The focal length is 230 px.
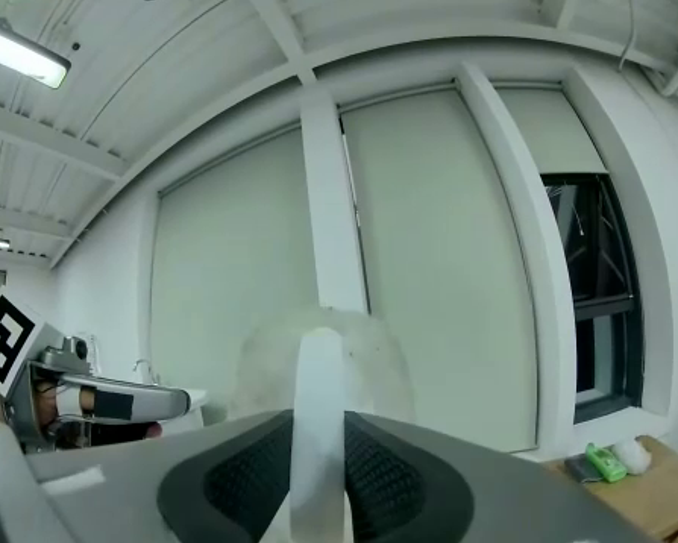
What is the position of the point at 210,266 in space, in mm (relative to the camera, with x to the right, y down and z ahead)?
(-801, -50, 1317)

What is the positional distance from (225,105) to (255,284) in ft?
3.722

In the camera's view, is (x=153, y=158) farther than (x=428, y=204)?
Yes

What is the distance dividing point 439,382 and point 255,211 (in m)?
1.331

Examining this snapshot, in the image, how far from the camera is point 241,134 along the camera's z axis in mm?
1344

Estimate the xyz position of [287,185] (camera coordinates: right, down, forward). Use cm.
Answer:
(-28.8, -49.5, 127.9)

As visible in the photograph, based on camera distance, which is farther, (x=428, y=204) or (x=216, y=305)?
(x=216, y=305)

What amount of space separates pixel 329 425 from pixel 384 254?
3.423 ft

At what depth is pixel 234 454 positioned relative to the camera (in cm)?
5.4

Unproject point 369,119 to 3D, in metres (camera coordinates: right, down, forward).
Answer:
(0.183, -0.898, 1.254)

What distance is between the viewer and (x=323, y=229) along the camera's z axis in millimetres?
1040

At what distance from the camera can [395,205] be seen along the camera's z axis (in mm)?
1125

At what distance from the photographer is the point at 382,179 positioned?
3.821 feet

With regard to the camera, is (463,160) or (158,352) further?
(158,352)

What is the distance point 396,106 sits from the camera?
122.7 centimetres

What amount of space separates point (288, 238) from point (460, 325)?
0.945m

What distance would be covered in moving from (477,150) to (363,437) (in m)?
1.411

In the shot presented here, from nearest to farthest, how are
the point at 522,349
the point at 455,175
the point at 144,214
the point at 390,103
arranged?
the point at 522,349
the point at 455,175
the point at 390,103
the point at 144,214

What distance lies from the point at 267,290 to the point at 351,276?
19.28 inches

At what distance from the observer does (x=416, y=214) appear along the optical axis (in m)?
1.091

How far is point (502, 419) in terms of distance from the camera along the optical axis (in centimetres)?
81.4

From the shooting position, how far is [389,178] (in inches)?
45.61

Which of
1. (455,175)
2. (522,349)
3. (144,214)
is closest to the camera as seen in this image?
(522,349)
